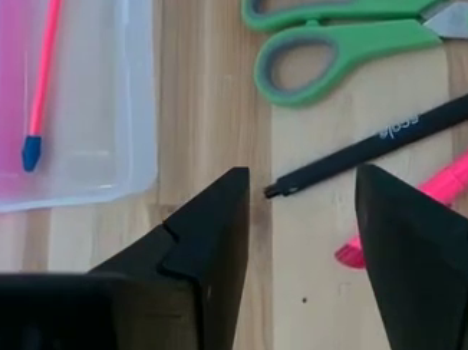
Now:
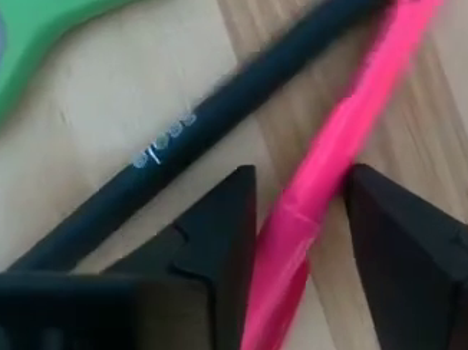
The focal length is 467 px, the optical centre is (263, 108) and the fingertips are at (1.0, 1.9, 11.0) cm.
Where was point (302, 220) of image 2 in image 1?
[455, 181]
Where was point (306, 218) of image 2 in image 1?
[457, 181]
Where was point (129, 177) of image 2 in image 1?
[375, 141]
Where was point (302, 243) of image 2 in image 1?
[451, 191]
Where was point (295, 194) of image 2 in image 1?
[457, 173]
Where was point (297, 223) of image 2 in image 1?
[452, 181]
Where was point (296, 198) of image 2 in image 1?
[457, 175]
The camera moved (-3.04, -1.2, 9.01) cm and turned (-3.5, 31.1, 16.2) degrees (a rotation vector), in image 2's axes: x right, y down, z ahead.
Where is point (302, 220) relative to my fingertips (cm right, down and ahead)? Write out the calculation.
Same point in image 1: (455, 181)
Lens distortion: small
With the camera's turn undone = (455, 181) rotated by (3.5, -31.1, -16.2) degrees = (202, 130)
Shift in x = 202 − 302 = -100 px
Pixels from centre = 202 − 263 = -61 px
Depth = (focal length × move right − pixels from centre × move ahead) / shift = (467 × (-3.04) − (-61) × 9.01) / (-100) = (-1419.68 − (-549.61)) / (-100) = -870.07 / (-100) = 8.7 cm
Right of the camera = (x − centre x) × depth / focal length = (302 − 263) × 8.7 / 467 = 0.7 cm
Down from the camera = (y − centre y) × depth / focal length = (220 − 108) × 8.7 / 467 = 2.1 cm
Offset = (right, down, depth) − fingertips = (0.7, 2.1, 8.7) − (1.0, 1.9, 11.0) = (-0.3, 0.2, -2.3) cm
Between the fingers? yes
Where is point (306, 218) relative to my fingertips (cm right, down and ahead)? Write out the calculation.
Same point in image 1: (457, 181)
Lens distortion: small
With the camera's turn undone = (457, 181) rotated by (3.5, -31.1, -16.2) degrees = (203, 130)
Shift in x = 203 − 306 = -103 px
Pixels from centre = 203 − 263 = -60 px
Depth = (focal length × move right − pixels from centre × move ahead) / shift = (467 × (-3.04) − (-60) × 9.01) / (-103) = (-1419.68 − (-540.6)) / (-103) = -879.08 / (-103) = 8.5 cm
Right of the camera = (x − centre x) × depth / focal length = (306 − 263) × 8.5 / 467 = 0.8 cm
Down from the camera = (y − centre y) × depth / focal length = (218 − 108) × 8.5 / 467 = 2.0 cm
Offset = (right, down, depth) − fingertips = (0.8, 2.0, 8.5) − (1.0, 1.9, 11.0) = (-0.2, 0.1, -2.5) cm
Between the fingers? yes
